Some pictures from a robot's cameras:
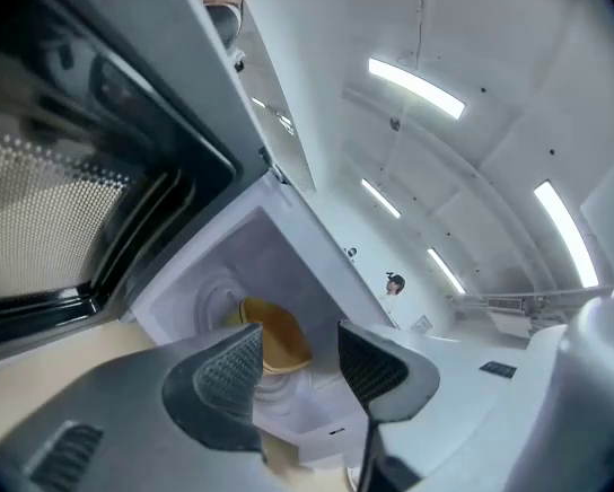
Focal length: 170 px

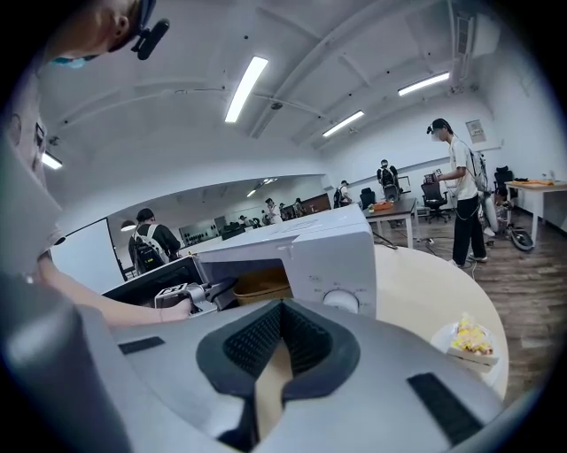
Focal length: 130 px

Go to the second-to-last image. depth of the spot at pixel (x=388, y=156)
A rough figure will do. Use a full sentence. As far as I can tell, the spot at pixel (x=388, y=156) is 307 cm from the camera.
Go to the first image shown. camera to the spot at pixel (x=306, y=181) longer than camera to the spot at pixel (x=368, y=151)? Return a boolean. true
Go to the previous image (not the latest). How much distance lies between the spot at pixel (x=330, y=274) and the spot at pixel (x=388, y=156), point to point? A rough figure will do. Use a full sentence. The distance from the spot at pixel (x=330, y=274) to the spot at pixel (x=388, y=156) is 385 cm.
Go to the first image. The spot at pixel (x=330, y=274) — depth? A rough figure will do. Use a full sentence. The distance from the camera to the spot at pixel (x=330, y=274) comes out to 15 cm.
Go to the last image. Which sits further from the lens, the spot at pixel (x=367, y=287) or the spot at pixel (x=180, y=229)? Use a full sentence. Of the spot at pixel (x=180, y=229) and the spot at pixel (x=367, y=287), the more distant from the viewpoint is the spot at pixel (x=180, y=229).
